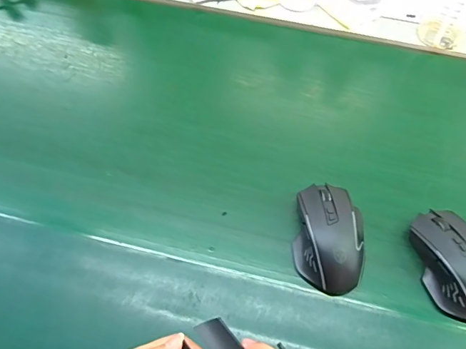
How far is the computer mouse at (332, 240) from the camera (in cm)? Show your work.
Endpoints: (328, 184), (327, 294)
Actual size ≈ 11.8 cm
Size in the image = √((328 − 327)² + (294 − 184)²) = 110 px
Focal length ≈ 400 px
Distance from the camera = focal length × actual size / size in the image = 400 × 11.8 / 110 = 42.9 cm
